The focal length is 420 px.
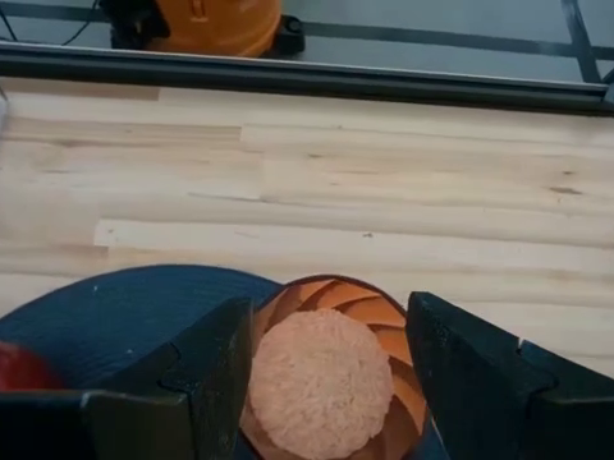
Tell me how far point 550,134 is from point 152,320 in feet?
1.249

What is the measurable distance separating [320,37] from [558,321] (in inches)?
57.05

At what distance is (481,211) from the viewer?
349 mm

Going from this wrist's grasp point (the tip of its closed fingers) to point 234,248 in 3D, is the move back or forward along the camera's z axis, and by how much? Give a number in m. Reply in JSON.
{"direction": "forward", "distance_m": 0.209}

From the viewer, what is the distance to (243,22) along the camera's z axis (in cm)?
117.7

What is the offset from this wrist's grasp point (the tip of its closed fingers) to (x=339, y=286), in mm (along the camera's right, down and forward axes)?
(8, 8, 88)

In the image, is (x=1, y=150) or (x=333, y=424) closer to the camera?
(x=333, y=424)

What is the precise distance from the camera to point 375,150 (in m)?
0.366

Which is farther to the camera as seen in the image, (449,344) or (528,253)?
(528,253)

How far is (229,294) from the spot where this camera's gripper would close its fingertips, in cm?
20.3

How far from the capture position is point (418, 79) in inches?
15.05

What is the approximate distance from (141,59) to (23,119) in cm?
11.3

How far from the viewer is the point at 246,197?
0.337 m

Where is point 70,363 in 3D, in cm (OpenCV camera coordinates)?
(-15.9, 9.0, 27.3)

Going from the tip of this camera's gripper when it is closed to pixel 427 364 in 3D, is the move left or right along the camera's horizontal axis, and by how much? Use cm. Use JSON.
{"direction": "right", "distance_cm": 2.0}

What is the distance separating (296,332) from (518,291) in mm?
200

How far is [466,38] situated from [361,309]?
170.5 centimetres

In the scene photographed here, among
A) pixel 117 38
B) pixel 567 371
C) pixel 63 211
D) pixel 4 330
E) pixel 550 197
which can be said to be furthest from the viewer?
pixel 117 38

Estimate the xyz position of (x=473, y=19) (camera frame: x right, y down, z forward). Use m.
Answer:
(0.659, -0.831, 1.655)

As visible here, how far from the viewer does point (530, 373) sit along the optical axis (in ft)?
0.213

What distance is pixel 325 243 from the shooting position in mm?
326

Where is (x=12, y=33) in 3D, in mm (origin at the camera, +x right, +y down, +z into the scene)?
(-1059, -705, 1456)

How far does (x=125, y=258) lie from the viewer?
12.10 inches

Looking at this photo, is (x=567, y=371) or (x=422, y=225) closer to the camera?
(x=567, y=371)

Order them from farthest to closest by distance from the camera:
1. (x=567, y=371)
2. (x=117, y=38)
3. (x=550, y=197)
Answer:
(x=117, y=38)
(x=550, y=197)
(x=567, y=371)

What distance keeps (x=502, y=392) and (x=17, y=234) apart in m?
0.349

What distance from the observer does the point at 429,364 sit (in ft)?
0.308
